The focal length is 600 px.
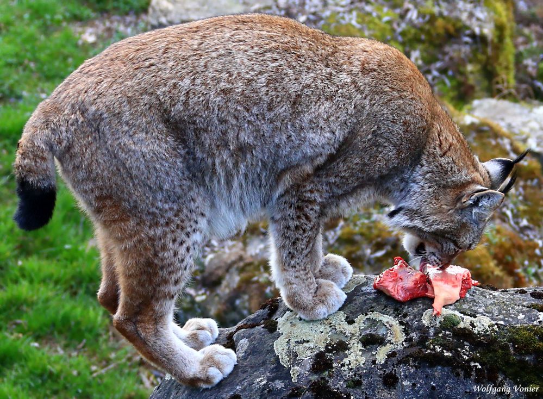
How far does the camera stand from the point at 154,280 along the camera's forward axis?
393cm

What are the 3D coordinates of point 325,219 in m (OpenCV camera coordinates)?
(0.40, 0.15, 4.39)

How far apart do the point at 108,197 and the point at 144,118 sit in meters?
0.56

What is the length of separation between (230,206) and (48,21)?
7.21 meters

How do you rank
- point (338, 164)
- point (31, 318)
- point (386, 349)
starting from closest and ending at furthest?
point (386, 349) → point (338, 164) → point (31, 318)

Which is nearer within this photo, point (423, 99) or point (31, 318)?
point (423, 99)

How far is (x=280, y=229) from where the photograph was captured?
4.31 metres

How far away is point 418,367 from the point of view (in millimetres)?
3396

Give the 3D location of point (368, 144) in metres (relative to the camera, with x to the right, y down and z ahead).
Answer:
(0.69, -0.39, 4.24)

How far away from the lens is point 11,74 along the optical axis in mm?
8828

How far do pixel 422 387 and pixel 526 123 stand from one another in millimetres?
6090

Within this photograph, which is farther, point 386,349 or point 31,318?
point 31,318

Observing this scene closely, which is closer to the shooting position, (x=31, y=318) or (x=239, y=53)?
(x=239, y=53)

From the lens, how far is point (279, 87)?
416cm

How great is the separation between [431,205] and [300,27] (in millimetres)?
1664

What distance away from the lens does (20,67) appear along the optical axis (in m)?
9.02

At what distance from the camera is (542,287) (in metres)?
3.99

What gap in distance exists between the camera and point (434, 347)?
3455 mm

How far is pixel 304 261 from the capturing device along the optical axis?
4332 millimetres

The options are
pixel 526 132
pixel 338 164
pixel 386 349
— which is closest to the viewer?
pixel 386 349

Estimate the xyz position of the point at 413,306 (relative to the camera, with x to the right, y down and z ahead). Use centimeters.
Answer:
(91, 68, 380)

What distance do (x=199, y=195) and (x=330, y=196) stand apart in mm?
945

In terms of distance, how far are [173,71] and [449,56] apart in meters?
6.20
